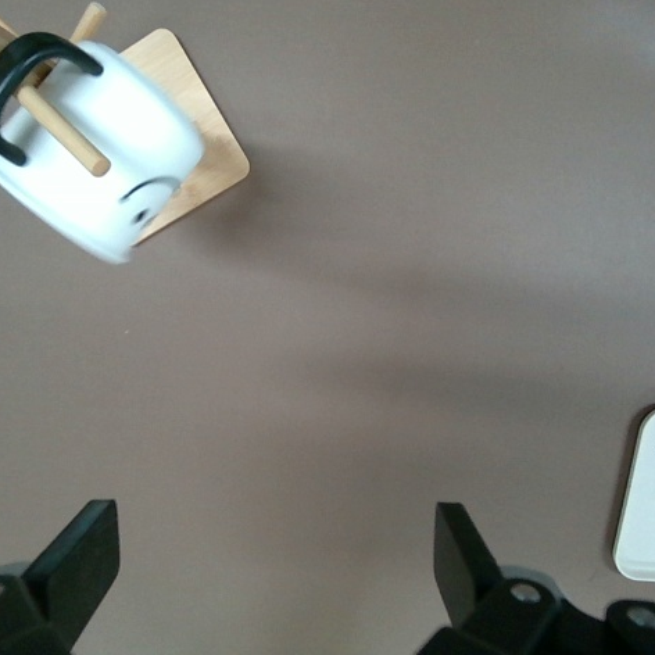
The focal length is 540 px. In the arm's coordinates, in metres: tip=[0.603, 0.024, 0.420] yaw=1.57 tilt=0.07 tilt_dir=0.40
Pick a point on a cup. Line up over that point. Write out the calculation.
Cup: at (140, 129)
Where the gripper would land: (291, 326)
Gap right in the image ≈ -0.071 m
Gap up in the image ≈ 0.145 m
Image right, in the arm's axes = (cos(yaw), sin(yaw)) = (cos(1.57), sin(1.57)) = (0.001, 1.000)
Image up, in the arm's axes = (-sin(yaw), cos(yaw)) = (-1.000, 0.001)
Move = gap right × image right + gap up × image up = -0.071 × (0.001, 1.000) + 0.145 × (-1.000, 0.001) = (-0.145, -0.071) m
New position = tip + move = (0.603, 0.024) + (-0.145, -0.071) = (0.458, -0.047) m
Length of the move = √((-0.145)² + (-0.071)²) = 0.161 m
Lined up to begin with (within 0.02 m)? 0.161 ≥ 0.02, so no
